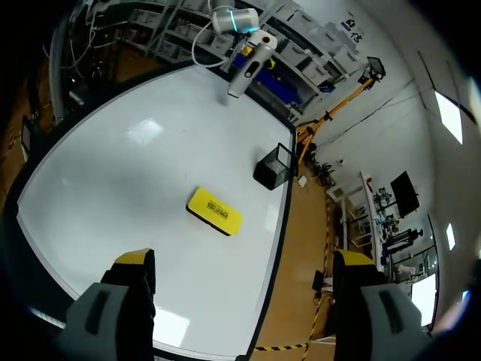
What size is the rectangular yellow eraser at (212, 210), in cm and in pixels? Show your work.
True span ≈ 10.9 cm
Edges: (192, 197), (239, 228)
Span in pixels = √((239 - 192)² + (228 - 197)²) = 56 px
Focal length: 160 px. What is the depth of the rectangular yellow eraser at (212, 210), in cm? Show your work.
Distance from the camera = focal length × true span / span in pixels = 160 × 10.9 / 56 = 31.1 cm
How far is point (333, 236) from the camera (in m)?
2.041
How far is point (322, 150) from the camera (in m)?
2.521
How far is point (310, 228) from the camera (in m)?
1.787
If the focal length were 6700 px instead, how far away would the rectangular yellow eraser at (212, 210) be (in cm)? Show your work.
Distance from the camera = focal length × true span / span in pixels = 6700 × 10.9 / 56 = 1304.1 cm
